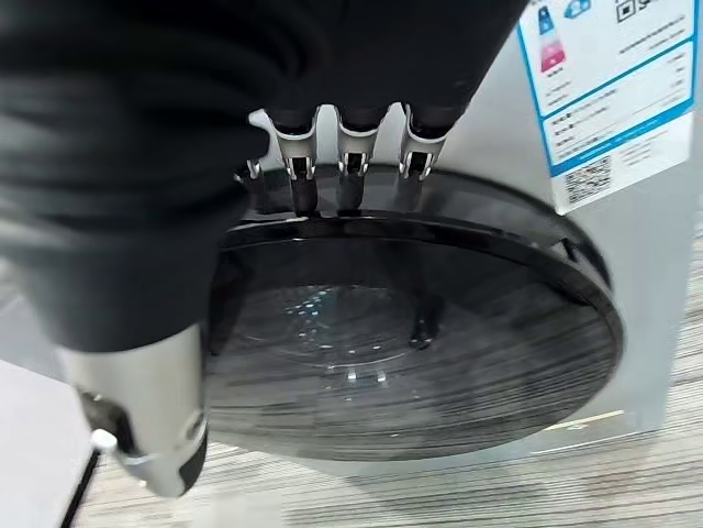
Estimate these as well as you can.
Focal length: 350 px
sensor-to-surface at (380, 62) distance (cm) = 7.1
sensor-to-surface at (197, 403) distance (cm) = 8.8
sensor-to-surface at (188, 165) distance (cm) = 5.3
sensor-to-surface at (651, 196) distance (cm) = 19.5
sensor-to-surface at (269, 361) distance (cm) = 25.5
